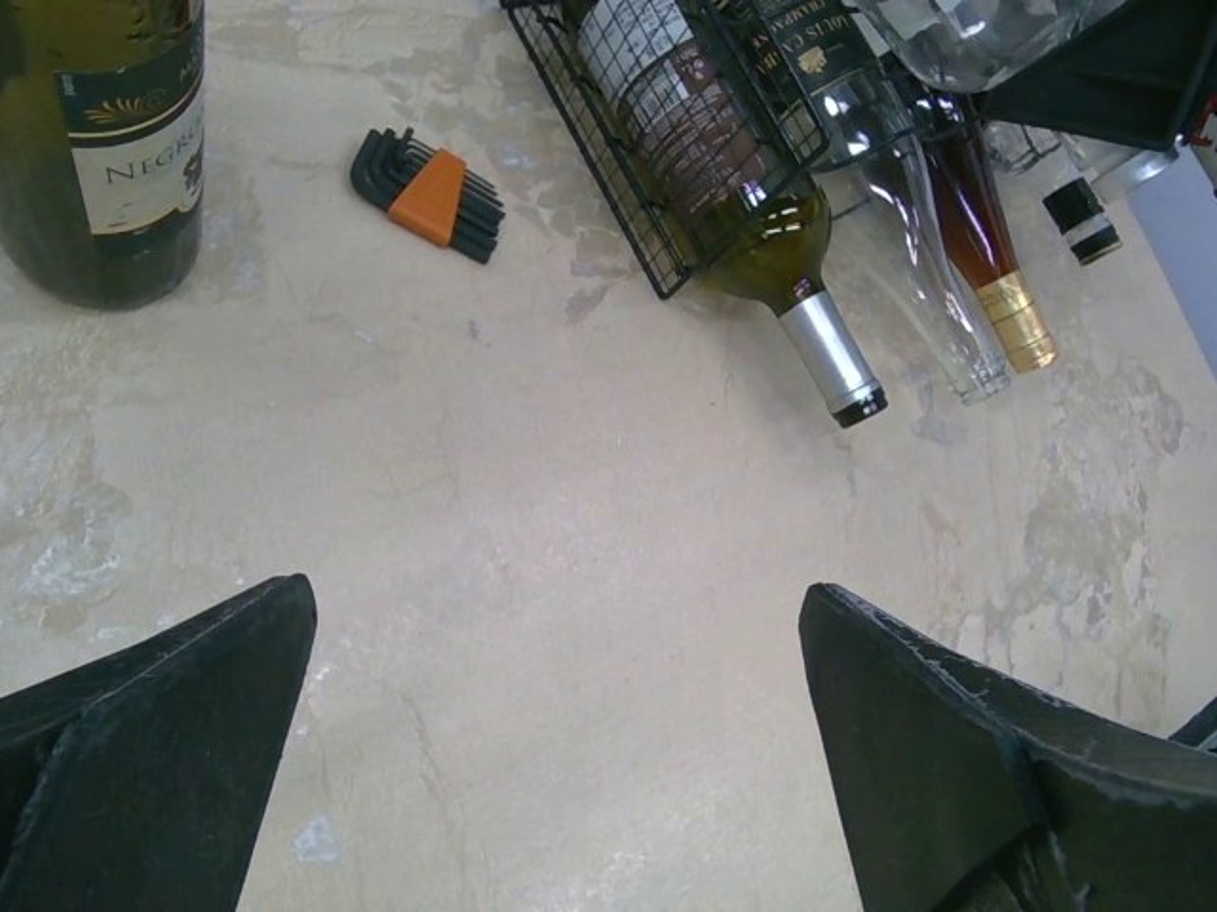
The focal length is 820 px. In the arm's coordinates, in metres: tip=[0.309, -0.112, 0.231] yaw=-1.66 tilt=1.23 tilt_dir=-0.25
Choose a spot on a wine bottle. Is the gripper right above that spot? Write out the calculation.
Wine bottle: at (868, 170)
Where the gripper would land: (359, 687)
Gap right in the picture ≈ 0.241 m
Gap up in the picture ≈ 0.287 m
Picture right, in the arm's axes = (cos(yaw), sin(yaw)) = (cos(-1.66), sin(-1.66)) = (-0.089, -0.996)
Picture up, in the arm's axes = (-sin(yaw), cos(yaw)) = (0.996, -0.089)
Move = gap right × picture right + gap up × picture up = 0.241 × (-0.089, -0.996) + 0.287 × (0.996, -0.089) = (0.264, -0.266) m
Target = tip + move = (0.309, -0.112) + (0.264, -0.266) = (0.573, -0.378) m
Length of the move = √(0.264² + (-0.266)²) = 0.375 m
Lined up (within 0.02 m)? 0.375 ≥ 0.02, so no
